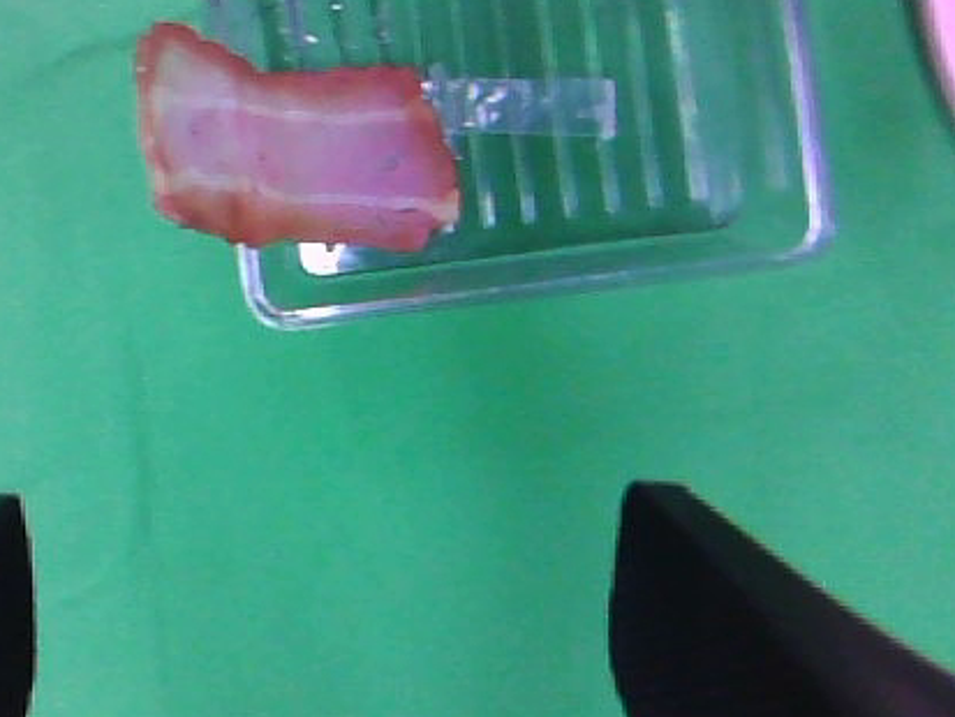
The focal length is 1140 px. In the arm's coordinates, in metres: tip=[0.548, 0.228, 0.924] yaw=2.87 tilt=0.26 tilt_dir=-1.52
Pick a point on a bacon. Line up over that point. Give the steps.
Bacon: pixel (334, 158)
Spot straight below the gripper: (363, 307)
Gap right in the picture ≈ -0.009 m
Gap up in the picture ≈ 0.041 m
Picture right, in the arm's axes = (cos(yaw), sin(yaw)) = (cos(2.87), sin(2.87)) = (-0.963, 0.268)
Picture up, in the arm's axes = (-sin(yaw), cos(yaw)) = (-0.268, -0.963)
Move = gap right × picture right + gap up × picture up = -0.009 × (-0.963, 0.268) + 0.041 × (-0.268, -0.963) = (-0.002, -0.042) m
Goal = tip + move = (0.548, 0.228) + (-0.002, -0.042) = (0.546, 0.186) m
Length of the move = √((-0.002)² + (-0.042)²) = 0.042 m
Lined up before moving (within 0.02 m)? 0.042 ≥ 0.02, so no
